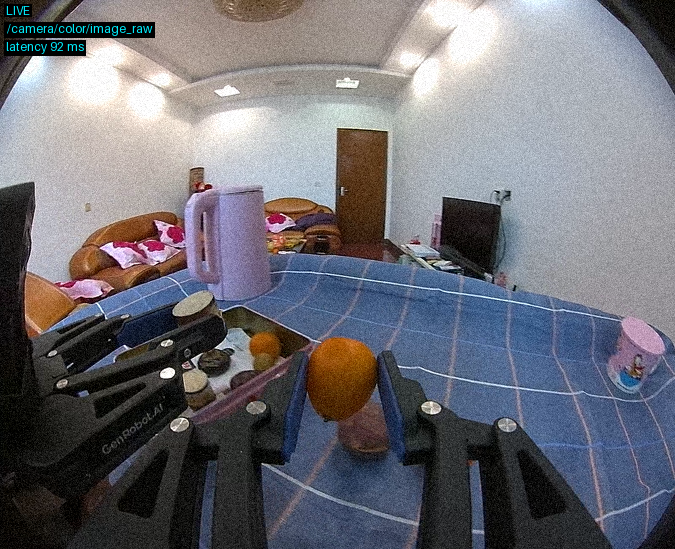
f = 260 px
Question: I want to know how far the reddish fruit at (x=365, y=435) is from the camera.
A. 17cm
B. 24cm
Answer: A. 17cm

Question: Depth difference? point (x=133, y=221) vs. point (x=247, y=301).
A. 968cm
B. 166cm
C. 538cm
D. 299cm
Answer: B. 166cm

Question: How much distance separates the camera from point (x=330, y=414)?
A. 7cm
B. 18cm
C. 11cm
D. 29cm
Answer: C. 11cm

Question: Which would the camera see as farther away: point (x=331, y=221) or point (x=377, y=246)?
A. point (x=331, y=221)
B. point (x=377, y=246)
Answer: B. point (x=377, y=246)

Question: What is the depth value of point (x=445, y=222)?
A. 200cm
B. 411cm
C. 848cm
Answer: A. 200cm

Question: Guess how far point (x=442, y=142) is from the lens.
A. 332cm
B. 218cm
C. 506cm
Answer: B. 218cm

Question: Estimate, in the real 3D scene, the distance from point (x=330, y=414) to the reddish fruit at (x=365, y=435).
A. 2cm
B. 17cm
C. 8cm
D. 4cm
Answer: C. 8cm

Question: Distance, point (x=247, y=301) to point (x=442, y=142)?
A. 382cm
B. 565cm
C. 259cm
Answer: C. 259cm

